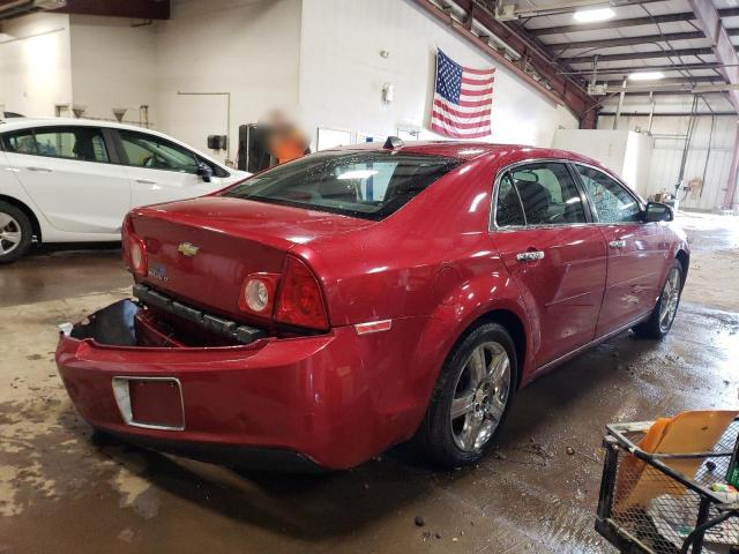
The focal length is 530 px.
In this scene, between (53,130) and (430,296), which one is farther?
(53,130)

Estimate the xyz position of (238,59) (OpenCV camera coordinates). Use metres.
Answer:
(-2.16, -3.59, 8.77)

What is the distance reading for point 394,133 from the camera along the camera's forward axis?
10.3m

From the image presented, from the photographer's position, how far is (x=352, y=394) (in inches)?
63.9

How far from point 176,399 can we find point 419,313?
0.84 metres

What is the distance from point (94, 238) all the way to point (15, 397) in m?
3.33

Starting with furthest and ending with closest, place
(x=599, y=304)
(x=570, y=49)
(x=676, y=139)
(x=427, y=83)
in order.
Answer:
1. (x=676, y=139)
2. (x=570, y=49)
3. (x=427, y=83)
4. (x=599, y=304)

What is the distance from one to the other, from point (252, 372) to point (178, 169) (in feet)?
16.3

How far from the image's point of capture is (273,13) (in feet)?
27.0

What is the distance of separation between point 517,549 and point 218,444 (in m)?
1.06

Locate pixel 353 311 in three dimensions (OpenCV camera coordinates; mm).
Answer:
(-47, 103, 1614)

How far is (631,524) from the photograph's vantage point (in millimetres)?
1560

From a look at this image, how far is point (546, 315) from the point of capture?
8.09 feet

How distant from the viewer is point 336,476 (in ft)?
6.98

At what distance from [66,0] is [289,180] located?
9007 millimetres

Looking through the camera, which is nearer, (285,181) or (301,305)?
(301,305)

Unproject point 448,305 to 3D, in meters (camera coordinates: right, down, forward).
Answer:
(0.28, 0.10, 1.90)

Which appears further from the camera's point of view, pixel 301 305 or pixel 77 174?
pixel 77 174

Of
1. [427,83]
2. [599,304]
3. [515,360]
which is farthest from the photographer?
[427,83]

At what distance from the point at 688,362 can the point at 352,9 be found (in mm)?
7489

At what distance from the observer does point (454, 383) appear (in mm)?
2008

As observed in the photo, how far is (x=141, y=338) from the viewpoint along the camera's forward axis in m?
2.19

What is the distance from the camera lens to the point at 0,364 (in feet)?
9.50
